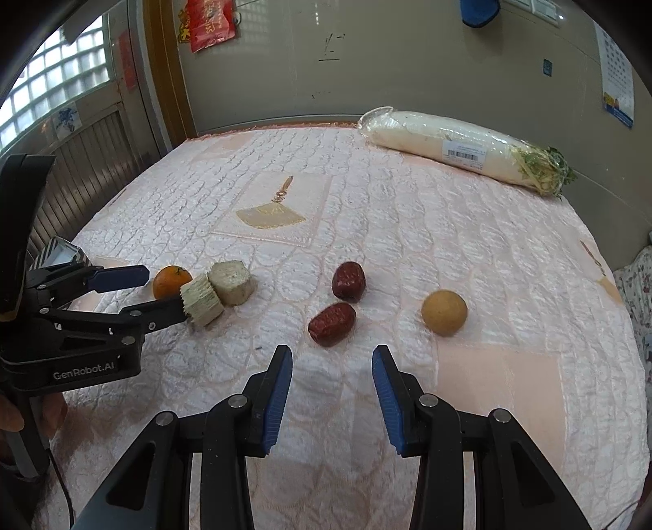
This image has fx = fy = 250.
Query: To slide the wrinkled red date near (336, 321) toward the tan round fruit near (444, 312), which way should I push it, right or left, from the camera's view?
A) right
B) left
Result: A
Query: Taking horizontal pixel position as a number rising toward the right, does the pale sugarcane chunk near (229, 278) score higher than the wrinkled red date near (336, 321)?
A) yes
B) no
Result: B
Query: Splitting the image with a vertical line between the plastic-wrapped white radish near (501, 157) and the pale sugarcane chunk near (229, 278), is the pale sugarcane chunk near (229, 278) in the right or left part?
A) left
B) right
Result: A
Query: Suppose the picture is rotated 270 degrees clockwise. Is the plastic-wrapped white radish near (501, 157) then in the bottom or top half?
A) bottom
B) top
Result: B
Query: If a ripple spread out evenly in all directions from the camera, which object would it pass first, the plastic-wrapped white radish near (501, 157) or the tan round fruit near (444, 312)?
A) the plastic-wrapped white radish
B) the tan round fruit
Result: B
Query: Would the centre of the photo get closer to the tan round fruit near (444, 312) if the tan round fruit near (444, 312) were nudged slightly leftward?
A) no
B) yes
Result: B
